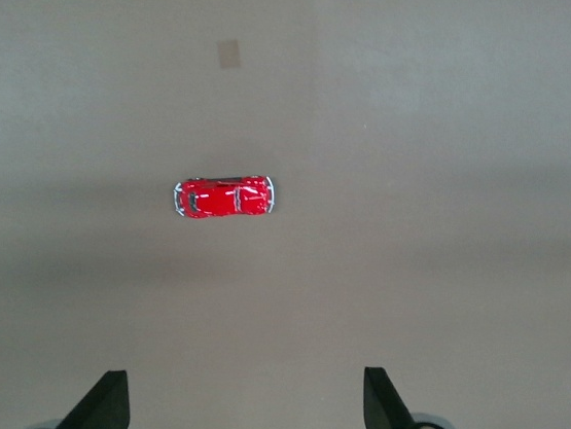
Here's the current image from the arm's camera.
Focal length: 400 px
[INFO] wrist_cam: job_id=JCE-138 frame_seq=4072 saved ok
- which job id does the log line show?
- JCE-138
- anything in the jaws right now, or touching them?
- No, the jaws are open with nothing between them.
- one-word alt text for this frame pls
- Car
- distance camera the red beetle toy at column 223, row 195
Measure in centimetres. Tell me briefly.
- The depth is 46cm.
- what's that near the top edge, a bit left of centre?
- It's a small tan rectangular patch on the surface.
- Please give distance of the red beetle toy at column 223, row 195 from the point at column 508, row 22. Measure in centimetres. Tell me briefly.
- Estimated: 39cm.
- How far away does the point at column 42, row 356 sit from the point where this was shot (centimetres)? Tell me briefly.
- About 52cm.
